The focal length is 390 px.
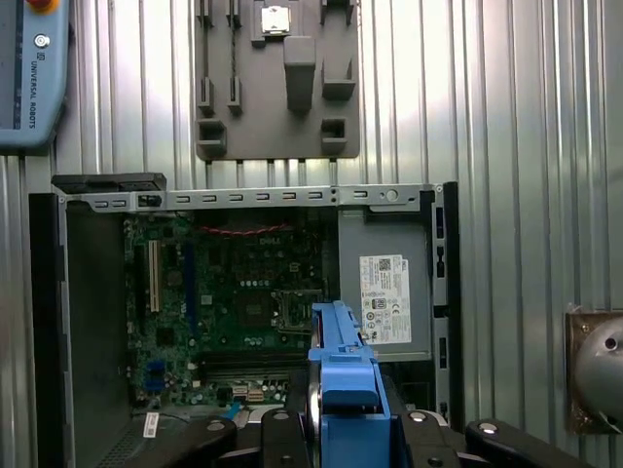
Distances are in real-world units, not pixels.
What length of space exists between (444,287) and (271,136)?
0.932 feet

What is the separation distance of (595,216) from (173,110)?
0.563m

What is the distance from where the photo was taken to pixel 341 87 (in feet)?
1.498

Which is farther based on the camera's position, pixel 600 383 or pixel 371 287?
pixel 600 383

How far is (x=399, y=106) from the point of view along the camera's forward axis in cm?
49.4

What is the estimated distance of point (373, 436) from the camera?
116 mm

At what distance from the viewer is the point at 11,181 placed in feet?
1.583

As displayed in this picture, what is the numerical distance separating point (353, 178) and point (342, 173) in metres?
0.017

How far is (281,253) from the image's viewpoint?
1.551 ft

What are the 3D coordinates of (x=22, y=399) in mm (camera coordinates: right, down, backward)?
(-371, 205, -489)

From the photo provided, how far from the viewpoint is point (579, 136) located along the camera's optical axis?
499 millimetres

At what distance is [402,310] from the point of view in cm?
33.6

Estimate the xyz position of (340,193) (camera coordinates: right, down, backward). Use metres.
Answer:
(0.024, -0.038, -0.321)

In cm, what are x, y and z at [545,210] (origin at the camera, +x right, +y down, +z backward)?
(30.5, -3.8, -49.7)

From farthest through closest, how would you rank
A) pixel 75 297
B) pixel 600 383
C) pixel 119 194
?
pixel 600 383 → pixel 75 297 → pixel 119 194

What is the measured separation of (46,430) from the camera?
0.318 m

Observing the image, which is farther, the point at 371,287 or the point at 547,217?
the point at 547,217

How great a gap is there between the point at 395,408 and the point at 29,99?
0.533m

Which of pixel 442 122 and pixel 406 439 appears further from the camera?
pixel 442 122

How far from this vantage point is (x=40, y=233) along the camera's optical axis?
0.316 meters

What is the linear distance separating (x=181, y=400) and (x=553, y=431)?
0.481 m

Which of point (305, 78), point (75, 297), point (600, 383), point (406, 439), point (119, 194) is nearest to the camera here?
point (406, 439)

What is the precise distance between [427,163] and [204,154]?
0.925ft
